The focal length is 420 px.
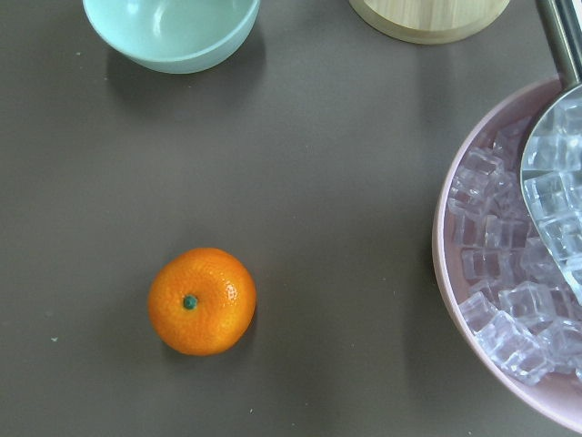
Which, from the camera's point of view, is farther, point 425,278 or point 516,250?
point 425,278

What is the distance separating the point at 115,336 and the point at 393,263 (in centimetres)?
21.8

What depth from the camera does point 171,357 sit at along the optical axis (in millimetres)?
315

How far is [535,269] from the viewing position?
0.256 metres

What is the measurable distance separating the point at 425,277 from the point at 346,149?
11.6 centimetres

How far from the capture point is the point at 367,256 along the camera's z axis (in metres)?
0.320

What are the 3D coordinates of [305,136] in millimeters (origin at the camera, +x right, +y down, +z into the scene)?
(10, -65, 339)

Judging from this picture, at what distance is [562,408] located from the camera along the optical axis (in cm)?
23.0

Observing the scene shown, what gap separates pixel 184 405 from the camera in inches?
12.14

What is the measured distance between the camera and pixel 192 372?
0.312m

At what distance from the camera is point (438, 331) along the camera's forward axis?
0.308 meters

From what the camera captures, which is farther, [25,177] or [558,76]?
[25,177]

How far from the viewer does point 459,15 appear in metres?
0.338

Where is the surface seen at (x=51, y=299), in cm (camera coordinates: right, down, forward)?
(-18.8, 6.4, 32.7)

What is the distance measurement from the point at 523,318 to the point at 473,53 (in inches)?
8.46

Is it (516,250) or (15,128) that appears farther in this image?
(15,128)

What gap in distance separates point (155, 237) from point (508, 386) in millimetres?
257

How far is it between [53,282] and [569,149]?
1.204 feet

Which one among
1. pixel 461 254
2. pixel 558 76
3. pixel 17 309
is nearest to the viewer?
pixel 558 76

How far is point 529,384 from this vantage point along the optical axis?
243 millimetres

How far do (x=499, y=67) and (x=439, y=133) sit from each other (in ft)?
0.247

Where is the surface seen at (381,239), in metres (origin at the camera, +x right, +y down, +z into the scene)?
(0.068, 0.017, 0.321)

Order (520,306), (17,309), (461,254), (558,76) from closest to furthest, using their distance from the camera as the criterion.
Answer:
(558,76) → (520,306) → (461,254) → (17,309)
